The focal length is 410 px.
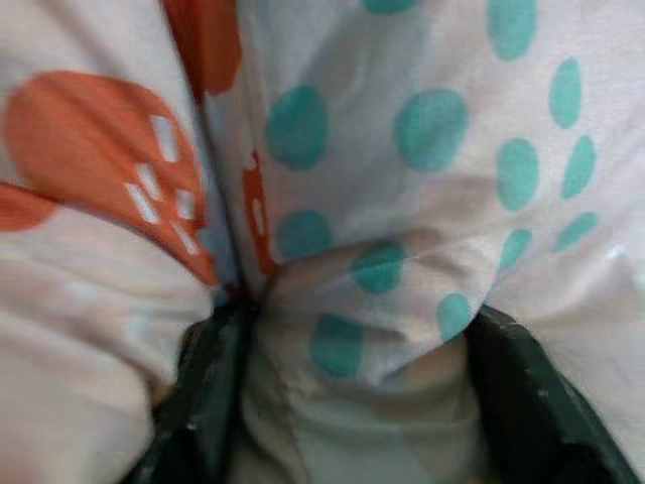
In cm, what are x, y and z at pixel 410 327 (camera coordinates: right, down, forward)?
(1.6, 1.6, 7.8)

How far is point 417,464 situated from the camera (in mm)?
83

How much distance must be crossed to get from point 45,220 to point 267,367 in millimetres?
50

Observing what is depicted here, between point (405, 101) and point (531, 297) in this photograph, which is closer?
point (405, 101)

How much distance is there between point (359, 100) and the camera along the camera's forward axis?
0.219 feet

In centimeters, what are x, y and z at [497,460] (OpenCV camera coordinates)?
(3.4, 4.4, 8.2)

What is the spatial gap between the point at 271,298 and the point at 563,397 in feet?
0.187

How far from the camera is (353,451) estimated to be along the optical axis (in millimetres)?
82

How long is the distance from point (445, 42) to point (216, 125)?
42 mm

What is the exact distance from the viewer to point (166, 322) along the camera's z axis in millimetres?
77

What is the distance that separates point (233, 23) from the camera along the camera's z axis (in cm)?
6.7

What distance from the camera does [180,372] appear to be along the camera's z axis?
71 millimetres

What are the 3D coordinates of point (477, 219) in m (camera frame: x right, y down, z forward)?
(0.027, -0.004, 0.075)

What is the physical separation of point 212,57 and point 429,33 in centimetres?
3.6

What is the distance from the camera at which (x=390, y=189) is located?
0.233 ft

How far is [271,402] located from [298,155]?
0.052 meters

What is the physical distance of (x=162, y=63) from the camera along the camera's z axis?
72 millimetres

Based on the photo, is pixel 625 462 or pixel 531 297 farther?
pixel 531 297

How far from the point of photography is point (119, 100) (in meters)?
0.067

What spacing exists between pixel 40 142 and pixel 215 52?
31mm
